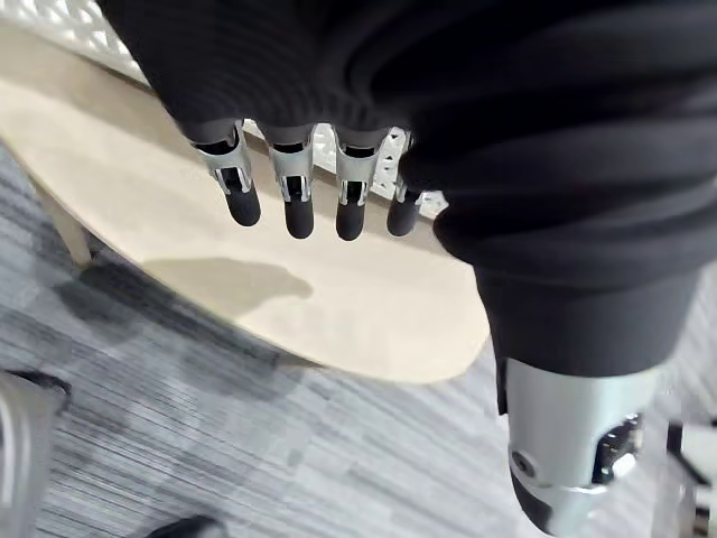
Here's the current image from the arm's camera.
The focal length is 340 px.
Estimate how far from the lens the spot at pixel (176, 141) is.
16.5 cm.
For this image, determine the depth of the spot at pixel (568, 502).
11.3 cm.
How far off is the spot at pixel (273, 118) from whoever took this picture?
8.8 cm.
camera to the spot at pixel (211, 63) distance pls
6.9 cm.
